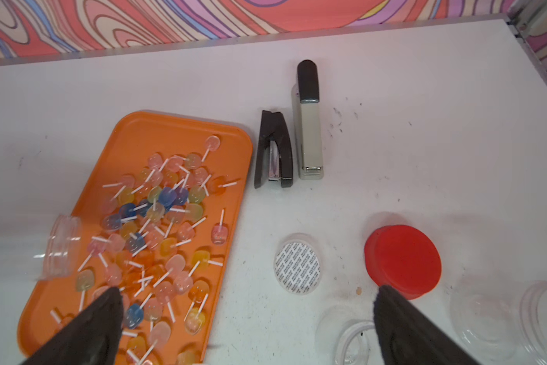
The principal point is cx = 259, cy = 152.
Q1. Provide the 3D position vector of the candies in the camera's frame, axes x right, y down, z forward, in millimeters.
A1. (-124, 106, 331)

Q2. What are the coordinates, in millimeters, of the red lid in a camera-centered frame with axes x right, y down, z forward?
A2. (160, 107, 272)

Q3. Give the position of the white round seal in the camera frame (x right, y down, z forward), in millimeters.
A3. (54, 122, 309)

